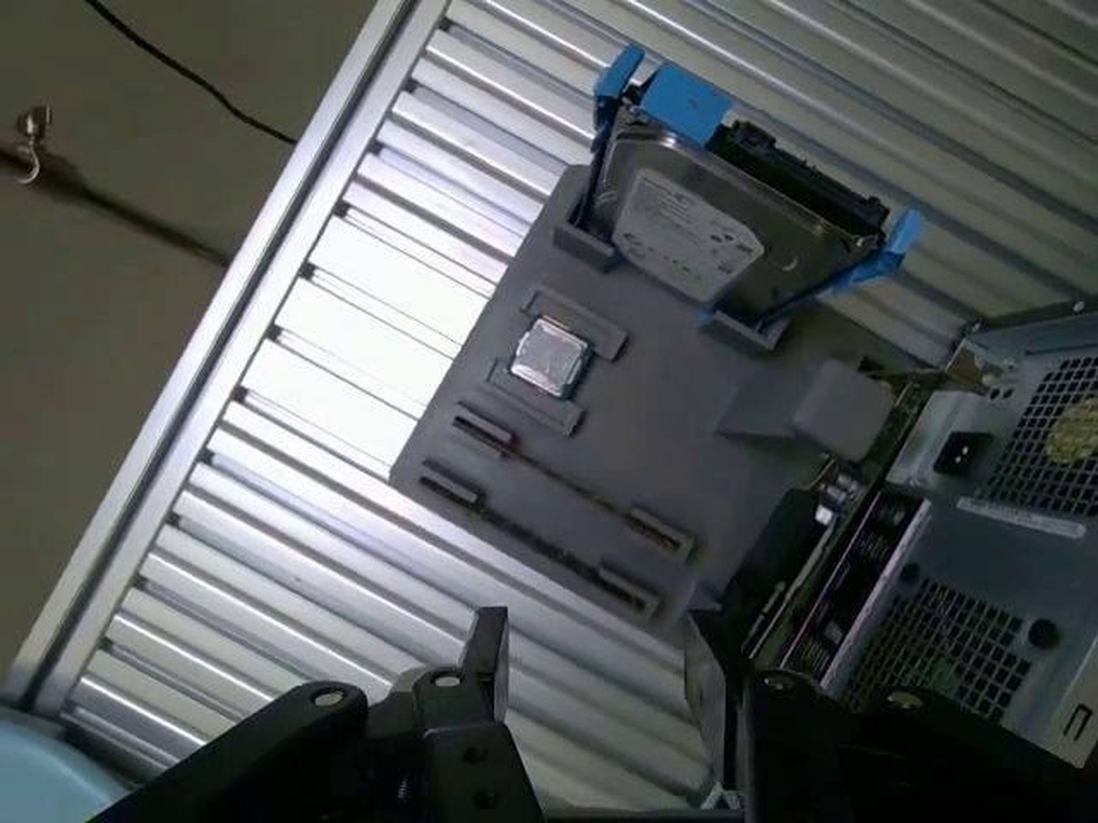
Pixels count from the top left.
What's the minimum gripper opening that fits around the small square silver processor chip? 1.4 inches
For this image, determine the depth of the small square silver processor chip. 14.2 inches
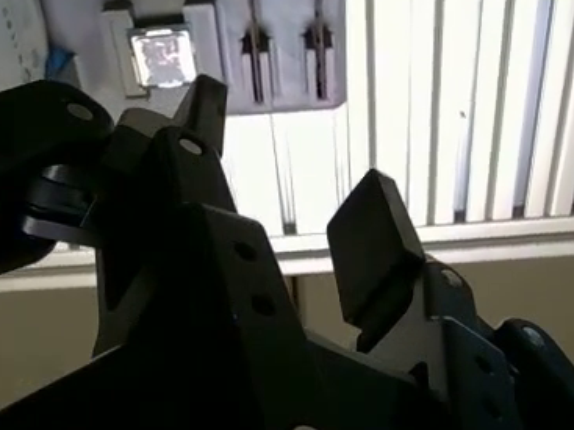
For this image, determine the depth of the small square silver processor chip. 13.8 inches
